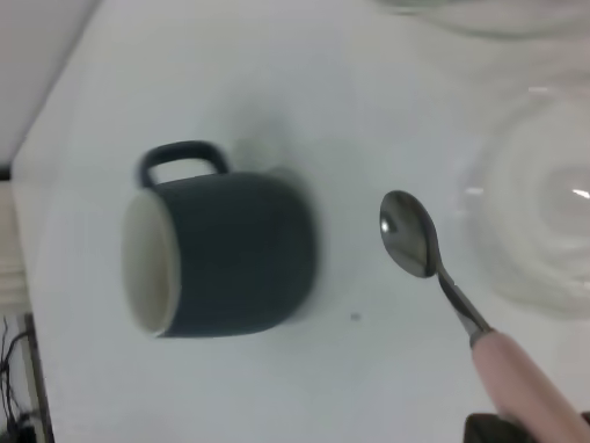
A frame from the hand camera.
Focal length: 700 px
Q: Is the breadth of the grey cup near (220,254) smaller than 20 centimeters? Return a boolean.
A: true
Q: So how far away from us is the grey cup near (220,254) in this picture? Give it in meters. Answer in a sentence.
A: From the lens, the grey cup near (220,254) is about 0.351 meters away.
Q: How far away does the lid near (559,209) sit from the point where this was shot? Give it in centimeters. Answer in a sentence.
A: From the lens, the lid near (559,209) is about 26.1 centimeters away.
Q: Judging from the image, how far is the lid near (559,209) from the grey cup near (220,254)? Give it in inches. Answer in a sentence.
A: Measured point to point, the lid near (559,209) and the grey cup near (220,254) are 6.2 inches apart.
